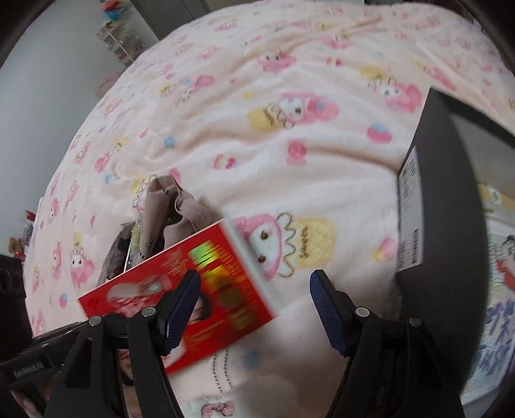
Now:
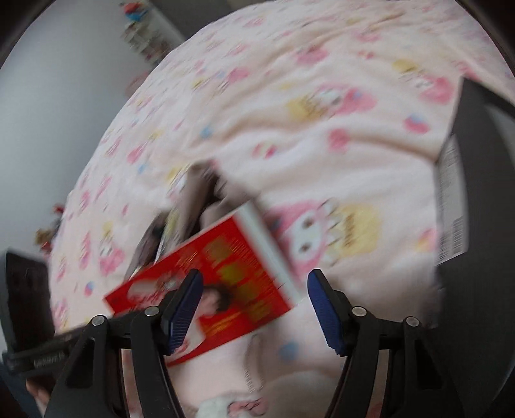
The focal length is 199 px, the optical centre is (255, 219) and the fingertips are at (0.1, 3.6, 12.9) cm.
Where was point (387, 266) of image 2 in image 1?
[344, 276]
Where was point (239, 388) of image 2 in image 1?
[213, 392]
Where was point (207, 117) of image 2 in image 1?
[170, 127]
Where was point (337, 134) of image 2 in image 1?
[296, 145]
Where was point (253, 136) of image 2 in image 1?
[214, 146]
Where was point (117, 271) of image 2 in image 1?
[88, 282]
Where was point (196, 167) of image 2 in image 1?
[156, 182]
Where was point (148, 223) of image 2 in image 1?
[115, 234]
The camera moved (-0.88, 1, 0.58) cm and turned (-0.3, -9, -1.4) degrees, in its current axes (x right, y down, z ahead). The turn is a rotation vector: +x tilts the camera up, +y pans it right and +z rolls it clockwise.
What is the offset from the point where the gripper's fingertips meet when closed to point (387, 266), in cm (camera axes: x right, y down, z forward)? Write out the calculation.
Same point in image 1: (344, 276)
Lens distortion: too large to triangulate
Depth ≈ 11.8 cm
Right of the camera ≈ 9.6 cm
Down from the camera ≈ 3.4 cm
Offset = (right, down, depth) − fingertips = (9.6, 3.4, 11.8) − (0.1, 3.6, 12.9) = (9.5, -0.2, -1.1) cm
Between the fingers? no
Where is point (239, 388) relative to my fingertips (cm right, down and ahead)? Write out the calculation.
Same point in image 1: (213, 392)
Lens distortion: too large to triangulate
Depth ≈ 11.0 cm
Right of the camera ≈ -1.2 cm
Down from the camera ≈ 12.8 cm
Offset = (right, down, depth) − fingertips = (-1.2, 12.8, 11.0) − (0.1, 3.6, 12.9) = (-1.3, 9.2, -1.9) cm
Between the fingers? no
